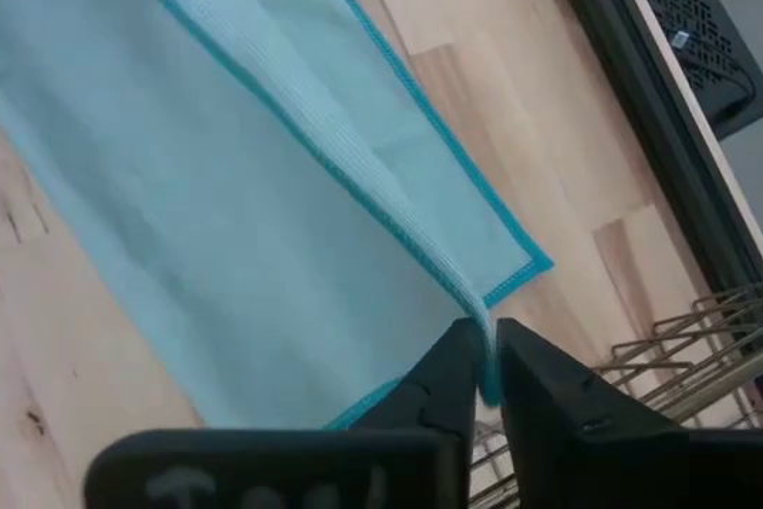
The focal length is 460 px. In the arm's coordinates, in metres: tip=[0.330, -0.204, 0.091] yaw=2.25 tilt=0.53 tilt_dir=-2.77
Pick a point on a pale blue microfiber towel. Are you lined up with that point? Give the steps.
Pale blue microfiber towel: at (294, 226)
Spot straight below the gripper: (423, 329)
Offset right in the picture ≈ -0.060 m
Offset up in the picture ≈ 0.046 m
Picture right, in the arm's axes = (cos(yaw), sin(yaw)) = (cos(2.25), sin(2.25)) = (-0.628, 0.778)
Picture up, in the arm's axes = (-sin(yaw), cos(yaw)) = (-0.778, -0.628)
Move = offset right · picture right + offset up · picture up = -0.060 · (-0.628, 0.778) + 0.046 · (-0.778, -0.628) = (0.002, -0.076) m
New position = tip + move = (0.330, -0.204) + (0.002, -0.076) = (0.332, -0.280) m
Length of the move = √(0.002² + (-0.076)²) = 0.076 m
Lined up (within 0.02 m)? 0.076 ≥ 0.02, so no
